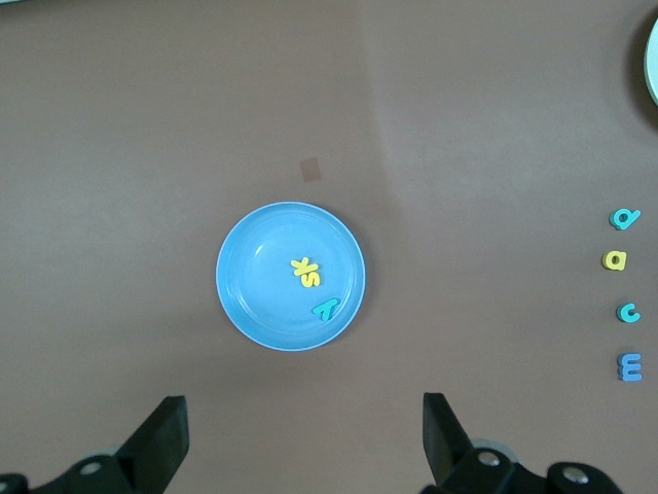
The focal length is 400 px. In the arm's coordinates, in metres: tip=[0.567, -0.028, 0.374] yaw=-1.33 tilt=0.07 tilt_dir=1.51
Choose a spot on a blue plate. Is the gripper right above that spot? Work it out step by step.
Blue plate: at (284, 314)
Where the gripper would land: (344, 278)
Gap right in the image: about -0.083 m
Gap up in the image: about -0.049 m
Image right, in the arm's axes = (cos(yaw), sin(yaw)) = (cos(-1.33), sin(-1.33)) = (0.238, -0.971)
Image up, in the arm's axes = (-sin(yaw), cos(yaw)) = (0.971, 0.238)
Move = gap right * image right + gap up * image up = -0.083 * (0.238, -0.971) + (-0.049) * (0.971, 0.238) = (-0.067, 0.069) m
Target = tip + move = (0.567, -0.028) + (-0.067, 0.069) = (0.500, 0.041) m
Distance to move = sqrt((-0.067)^2 + 0.069^2) = 0.096 m
Lined up (within 0.02 m)? 0.096 >= 0.02, so no
